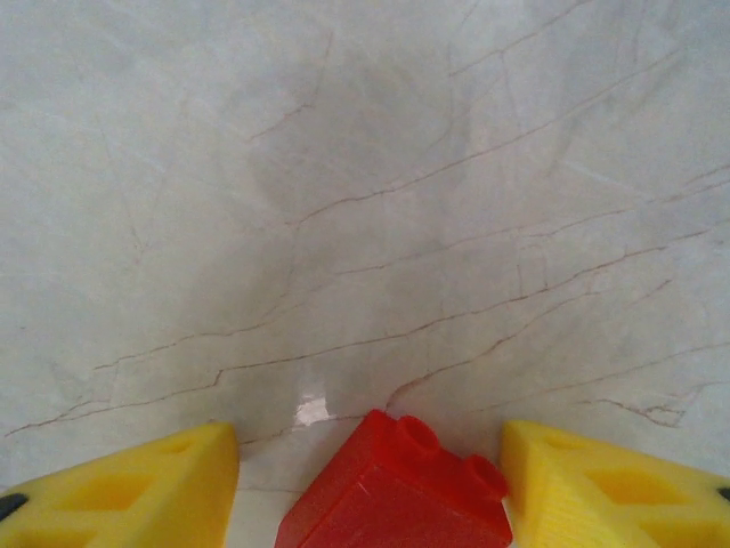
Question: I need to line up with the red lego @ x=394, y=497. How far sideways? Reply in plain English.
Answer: Maybe 0.2 in right.

